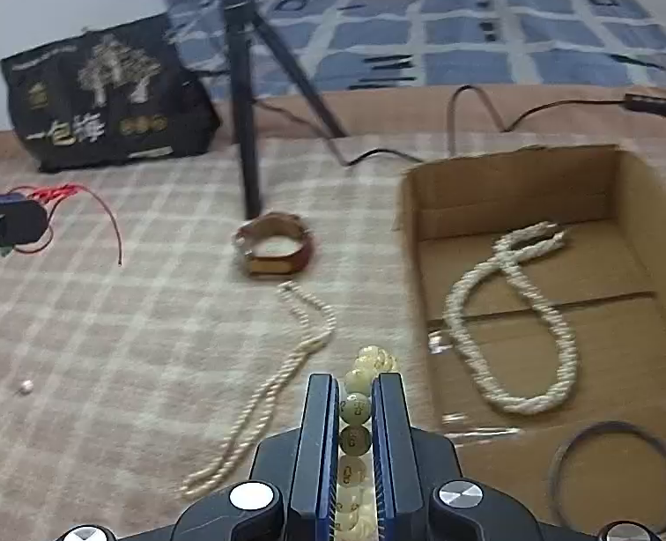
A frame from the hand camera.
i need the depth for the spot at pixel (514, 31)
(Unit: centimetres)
The depth of the spot at pixel (514, 31) is 71.5cm.
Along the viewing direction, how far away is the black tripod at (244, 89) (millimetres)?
Seen from the camera, the black tripod at (244, 89) lies at a depth of 423mm.
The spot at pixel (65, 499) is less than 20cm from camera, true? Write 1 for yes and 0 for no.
0
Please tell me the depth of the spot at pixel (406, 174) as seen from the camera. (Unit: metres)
From where the picture was taken, the spot at pixel (406, 174) is about 0.349m away.
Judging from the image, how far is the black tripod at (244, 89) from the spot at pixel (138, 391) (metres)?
The direct distance between the black tripod at (244, 89) and the spot at pixel (138, 391) works out to 0.250m.
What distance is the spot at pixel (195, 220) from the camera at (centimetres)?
The camera is separated from the spot at pixel (195, 220) by 45.9cm.
